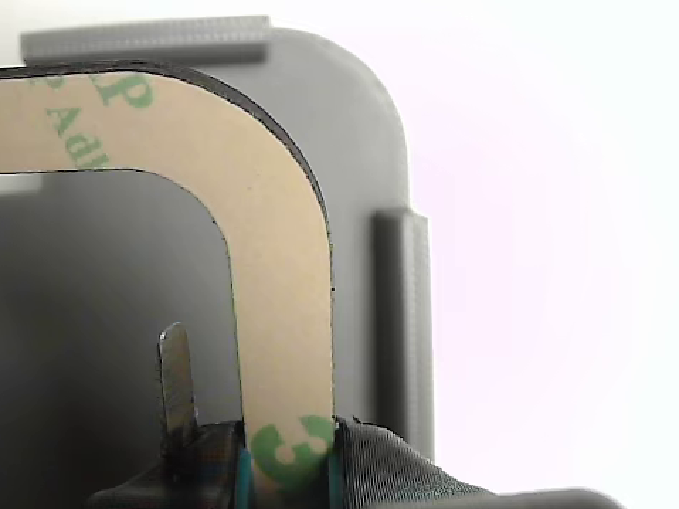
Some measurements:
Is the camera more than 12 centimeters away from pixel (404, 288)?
Yes
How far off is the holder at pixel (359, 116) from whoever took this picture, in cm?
22.7 centimeters
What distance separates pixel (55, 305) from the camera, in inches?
8.8 inches
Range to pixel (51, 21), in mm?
266 millimeters
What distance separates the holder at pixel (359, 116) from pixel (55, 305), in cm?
8.4 centimeters
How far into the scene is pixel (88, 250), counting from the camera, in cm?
22.4 centimeters
